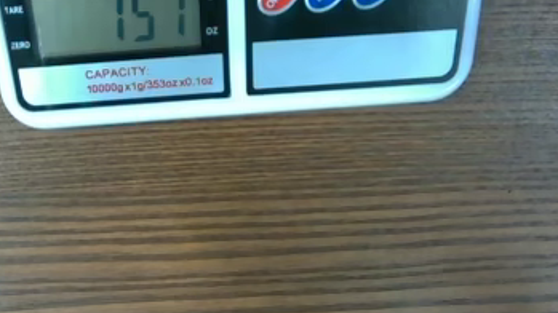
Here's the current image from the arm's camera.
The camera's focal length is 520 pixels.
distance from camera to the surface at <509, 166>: 21 centimeters
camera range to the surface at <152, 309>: 20 centimeters
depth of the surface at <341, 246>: 21 centimeters
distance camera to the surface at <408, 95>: 18 centimeters
